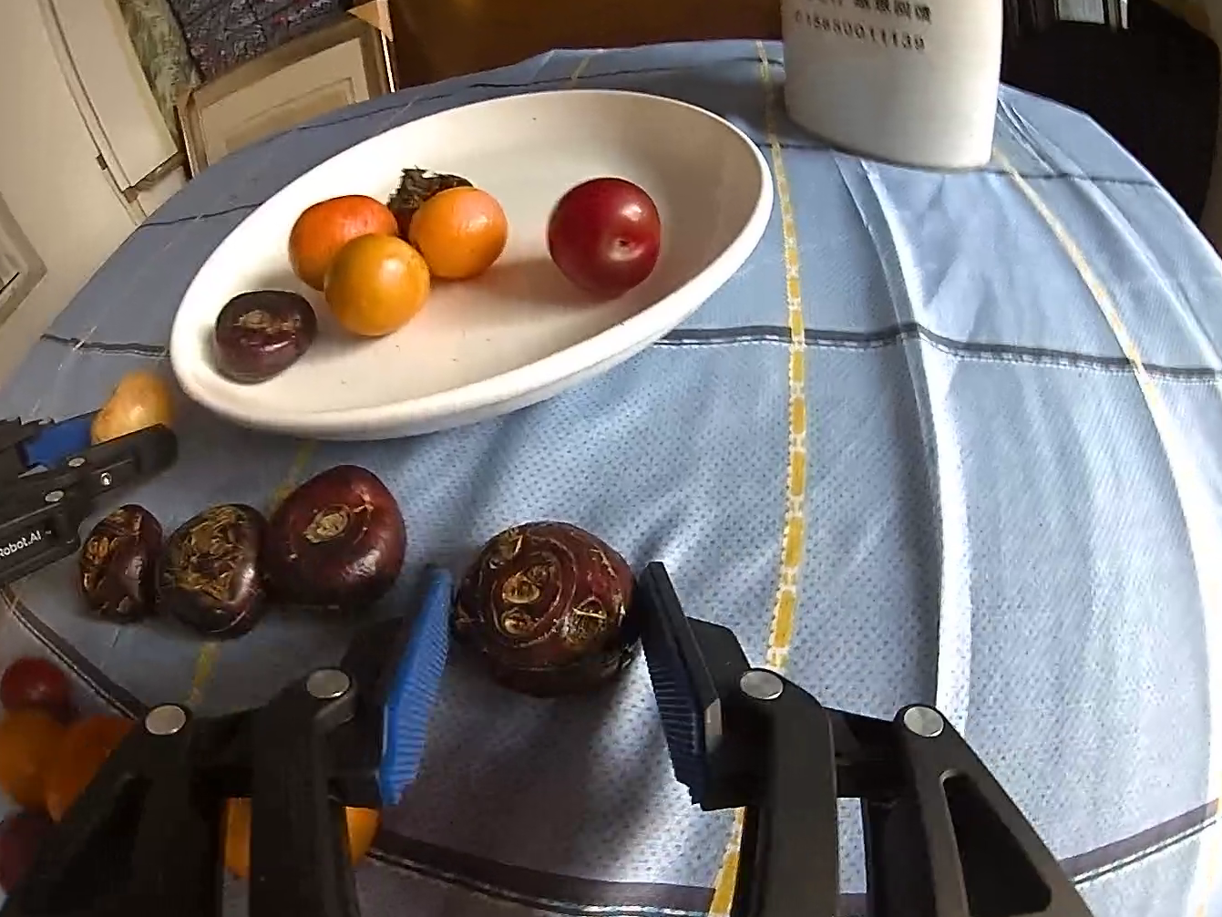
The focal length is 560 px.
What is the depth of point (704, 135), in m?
0.22
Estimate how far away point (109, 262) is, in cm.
42.7
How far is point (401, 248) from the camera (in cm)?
18.4
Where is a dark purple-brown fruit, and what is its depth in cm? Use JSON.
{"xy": [549, 605], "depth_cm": 11.1}
